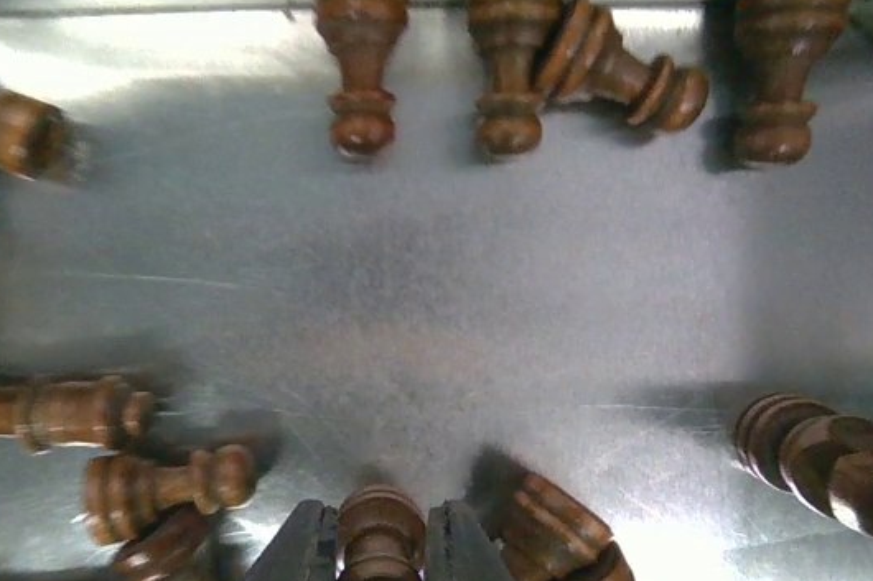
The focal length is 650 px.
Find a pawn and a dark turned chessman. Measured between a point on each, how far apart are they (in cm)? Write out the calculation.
Pawn: at (587, 65), depth ≈ 10.0 cm
Dark turned chessman: at (840, 461), depth ≈ 9.1 cm
Difference in the image plane ≈ 6.9 cm
Depth difference = 10.0 - 9.1 = 0.9 cm
Straight-line distance = √(difference in the image plane² + depth difference²) = √(6.9² + 0.9²) = 7.0 cm
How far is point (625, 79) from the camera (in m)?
0.10
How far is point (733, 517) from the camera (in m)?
0.12
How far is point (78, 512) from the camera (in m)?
0.12
